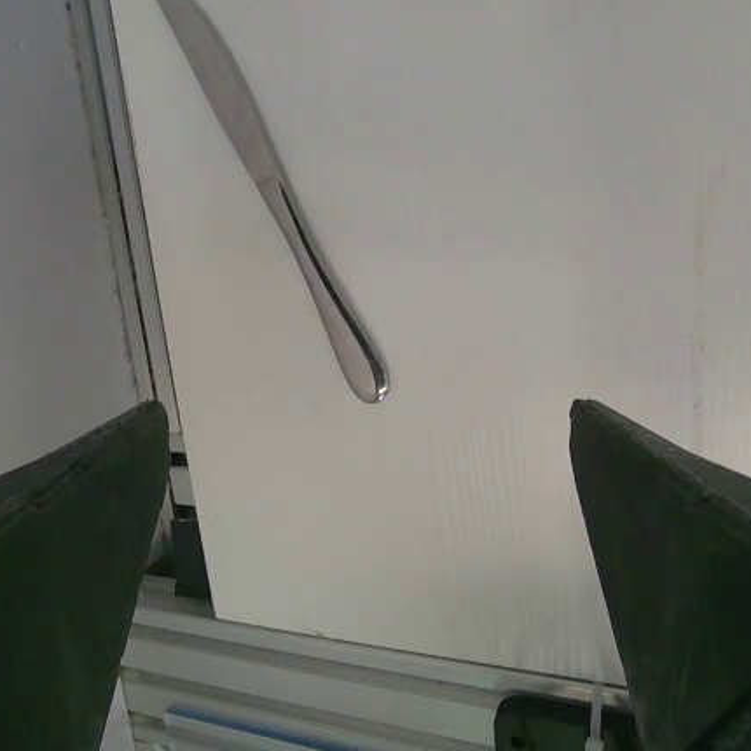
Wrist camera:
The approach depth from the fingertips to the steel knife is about 0.137 m.
